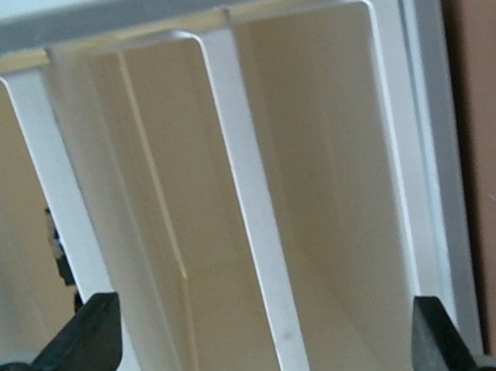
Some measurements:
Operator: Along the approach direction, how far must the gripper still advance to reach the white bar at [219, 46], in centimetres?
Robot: 3.0 cm
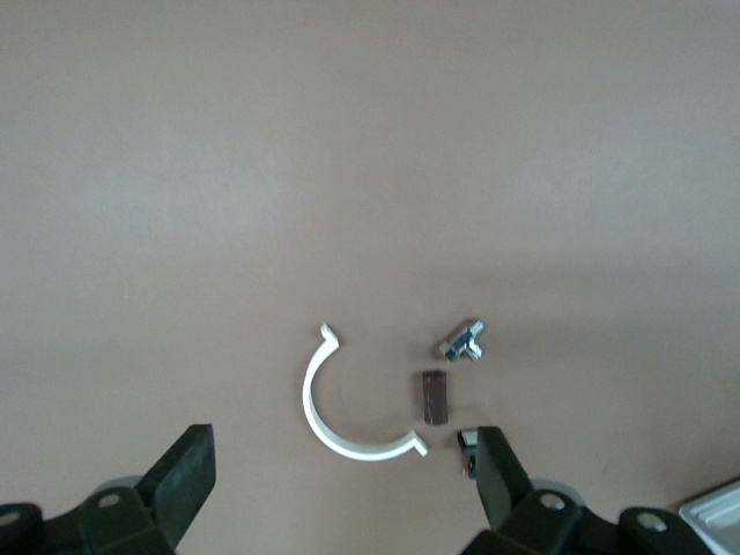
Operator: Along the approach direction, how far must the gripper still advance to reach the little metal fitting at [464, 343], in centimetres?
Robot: 37.1 cm
